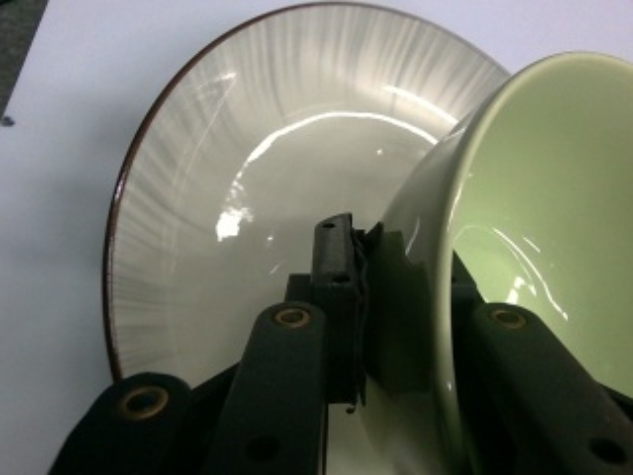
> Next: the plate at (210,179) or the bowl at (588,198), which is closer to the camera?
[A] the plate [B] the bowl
[A]
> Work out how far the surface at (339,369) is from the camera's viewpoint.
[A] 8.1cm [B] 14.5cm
[A]
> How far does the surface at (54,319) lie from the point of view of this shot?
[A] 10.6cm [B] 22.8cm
[A]
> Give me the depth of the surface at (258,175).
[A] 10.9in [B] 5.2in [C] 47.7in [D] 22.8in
[B]
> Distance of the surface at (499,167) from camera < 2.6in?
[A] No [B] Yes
[A]
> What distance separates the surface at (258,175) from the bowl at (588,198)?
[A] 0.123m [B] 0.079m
[A]
